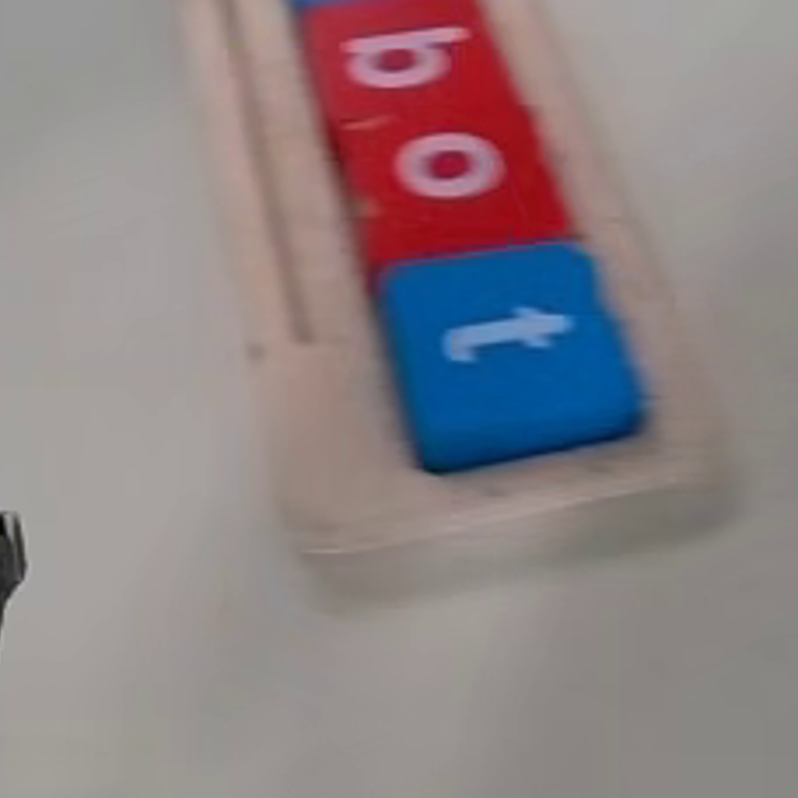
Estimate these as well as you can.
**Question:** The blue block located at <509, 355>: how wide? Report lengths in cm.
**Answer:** 3.2 centimetres

